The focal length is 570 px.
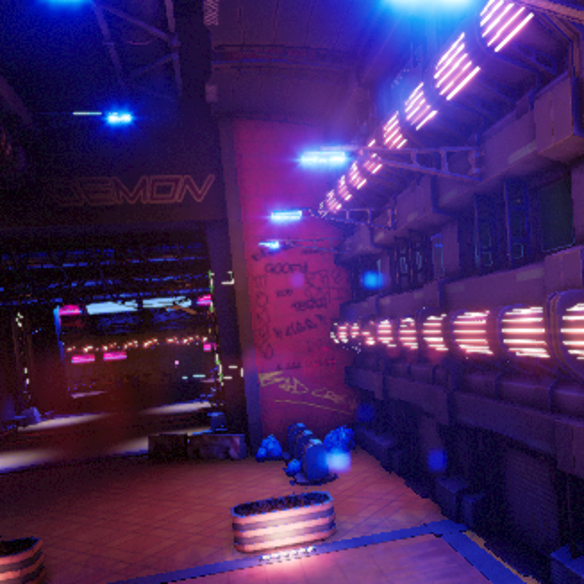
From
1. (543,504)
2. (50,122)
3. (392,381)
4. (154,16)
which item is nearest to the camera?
(543,504)

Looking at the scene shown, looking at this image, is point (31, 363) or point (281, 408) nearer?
point (281, 408)

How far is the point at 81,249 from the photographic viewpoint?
2695 centimetres

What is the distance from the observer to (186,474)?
1971cm

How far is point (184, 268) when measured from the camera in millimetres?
27987

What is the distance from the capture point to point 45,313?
5043cm

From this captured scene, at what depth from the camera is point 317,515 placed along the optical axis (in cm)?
1203

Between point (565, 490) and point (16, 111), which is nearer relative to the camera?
point (565, 490)

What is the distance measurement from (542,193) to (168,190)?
16762 mm

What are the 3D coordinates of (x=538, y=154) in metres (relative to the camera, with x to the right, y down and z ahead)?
(3.64, -1.99, 8.30)

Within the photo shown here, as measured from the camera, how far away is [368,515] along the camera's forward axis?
13.3 metres

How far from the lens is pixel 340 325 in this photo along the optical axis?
67.5ft

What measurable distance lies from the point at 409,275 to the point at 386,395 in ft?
12.6

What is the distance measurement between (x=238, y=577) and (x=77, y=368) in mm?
65592

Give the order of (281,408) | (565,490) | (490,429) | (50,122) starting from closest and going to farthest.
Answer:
(565,490)
(490,429)
(281,408)
(50,122)

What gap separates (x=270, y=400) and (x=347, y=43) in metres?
12.3

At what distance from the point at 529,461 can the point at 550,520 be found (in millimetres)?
1128

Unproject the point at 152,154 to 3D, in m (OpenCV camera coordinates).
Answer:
(-5.25, -5.17, 23.78)

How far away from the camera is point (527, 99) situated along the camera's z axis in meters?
9.10

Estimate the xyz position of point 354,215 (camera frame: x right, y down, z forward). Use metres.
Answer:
(2.22, -2.53, 19.84)

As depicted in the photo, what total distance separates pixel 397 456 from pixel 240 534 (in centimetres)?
626

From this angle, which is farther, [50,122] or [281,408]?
[50,122]

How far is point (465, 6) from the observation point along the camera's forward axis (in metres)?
12.2
